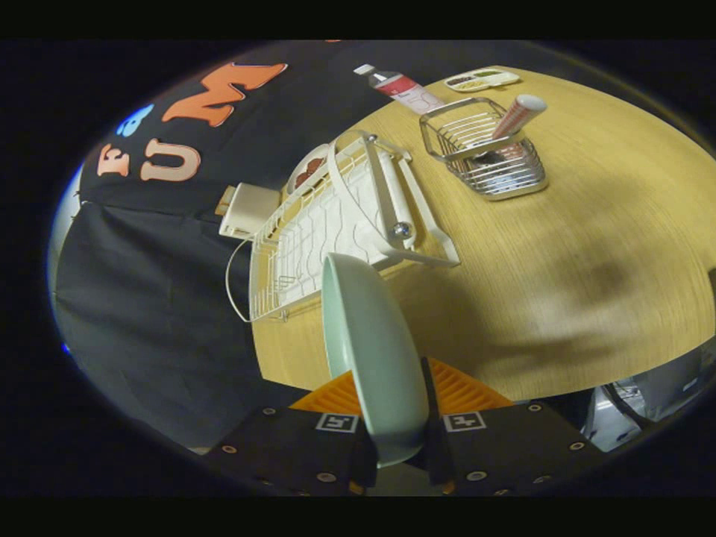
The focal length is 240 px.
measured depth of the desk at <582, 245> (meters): 0.140
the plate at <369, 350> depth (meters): 0.087
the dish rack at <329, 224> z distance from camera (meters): 0.419
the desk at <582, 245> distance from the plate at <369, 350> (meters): 0.198
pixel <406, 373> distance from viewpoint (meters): 0.085
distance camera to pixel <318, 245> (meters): 0.433
